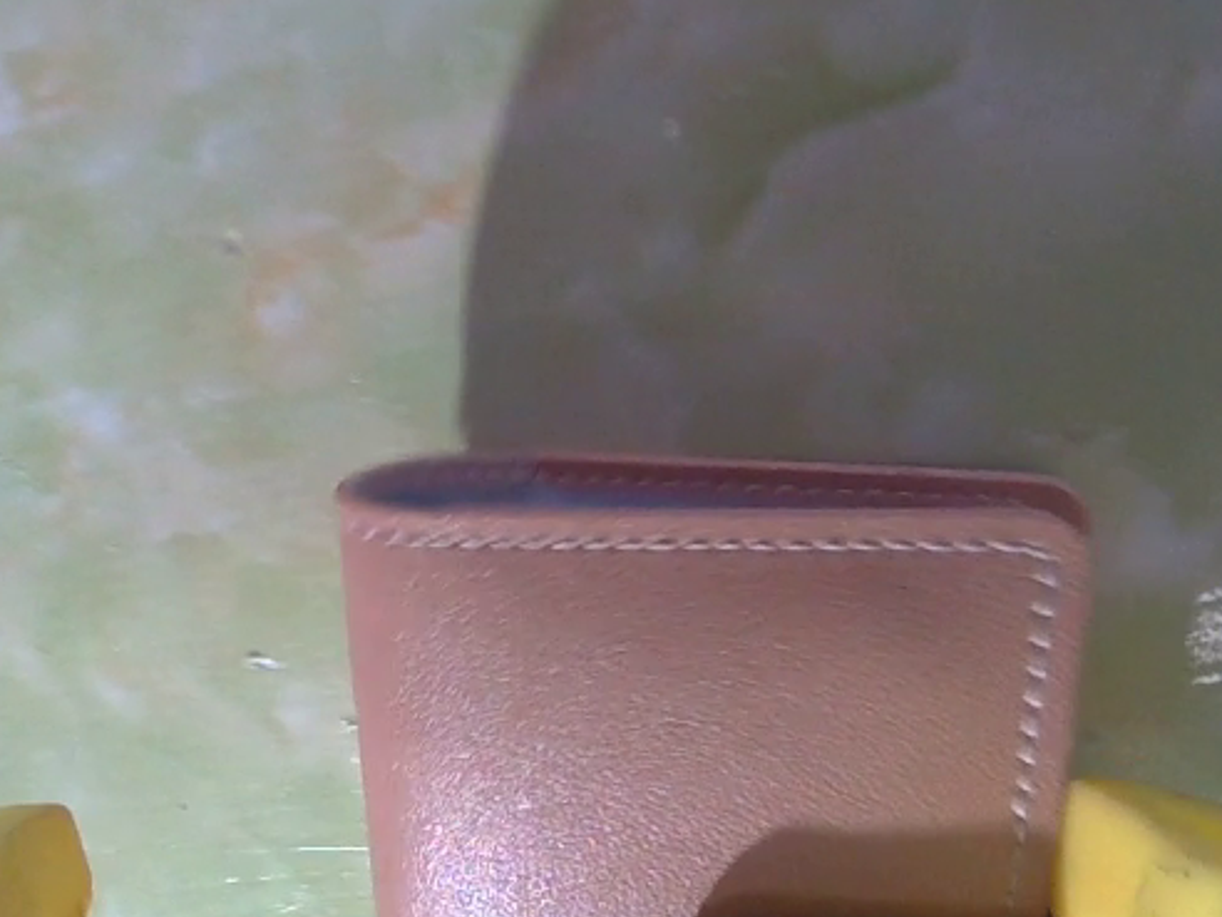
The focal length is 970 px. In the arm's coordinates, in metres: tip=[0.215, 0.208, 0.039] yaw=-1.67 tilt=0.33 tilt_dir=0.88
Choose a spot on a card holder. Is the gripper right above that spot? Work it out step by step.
Card holder: pixel (714, 736)
Spot straight below the gripper: (566, 837)
Gap right in the picture: about 0.014 m
Gap up in the picture: about 0.011 m
Picture right, in the arm's axes = (cos(yaw), sin(yaw)) = (cos(-1.67), sin(-1.67)) = (-0.099, -0.995)
Picture up, in the arm's axes = (-sin(yaw), cos(yaw)) = (0.995, -0.099)
Move = gap right * picture right + gap up * picture up = 0.014 * (-0.099, -0.995) + 0.011 * (0.995, -0.099) = (0.010, -0.015) m
New position = tip + move = (0.215, 0.208) + (0.010, -0.015) = (0.225, 0.193) m
Distance to move = sqrt(0.010^2 + (-0.015)^2) = 0.018 m
Lined up (within 0.02 m)? 0.018 < 0.02, so yes
